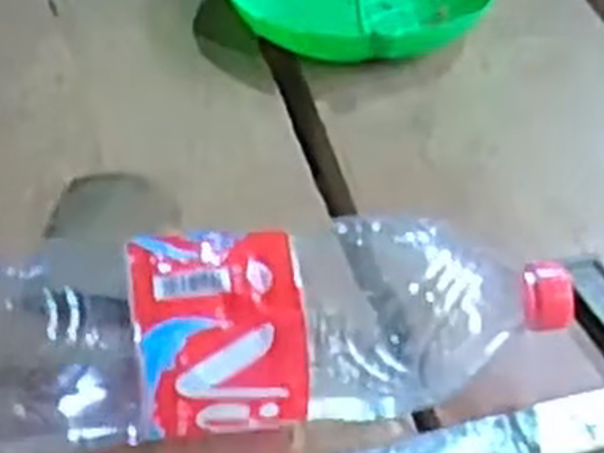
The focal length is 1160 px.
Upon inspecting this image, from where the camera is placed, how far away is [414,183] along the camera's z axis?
0.67 metres

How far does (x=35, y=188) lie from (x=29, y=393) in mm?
158

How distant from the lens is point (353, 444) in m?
0.52

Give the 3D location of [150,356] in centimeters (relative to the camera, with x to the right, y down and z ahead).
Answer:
(-6.2, 5.3, 46.8)

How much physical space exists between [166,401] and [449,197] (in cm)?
25.2

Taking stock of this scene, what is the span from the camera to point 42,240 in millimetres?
607

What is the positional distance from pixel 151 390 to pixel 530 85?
0.39 metres

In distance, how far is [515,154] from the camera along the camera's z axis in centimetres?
69.9

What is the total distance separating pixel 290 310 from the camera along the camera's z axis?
484mm

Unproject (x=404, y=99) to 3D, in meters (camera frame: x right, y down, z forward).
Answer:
(0.064, -0.080, 0.739)

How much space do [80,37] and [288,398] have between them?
1.224ft

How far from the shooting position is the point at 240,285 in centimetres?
48.0

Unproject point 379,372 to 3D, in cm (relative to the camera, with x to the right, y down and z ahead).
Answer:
(3.6, 6.9, 54.6)

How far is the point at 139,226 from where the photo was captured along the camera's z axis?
616 millimetres

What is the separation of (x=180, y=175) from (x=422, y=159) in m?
0.14

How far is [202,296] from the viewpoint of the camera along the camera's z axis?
47.6 centimetres

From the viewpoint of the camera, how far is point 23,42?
2.496 feet
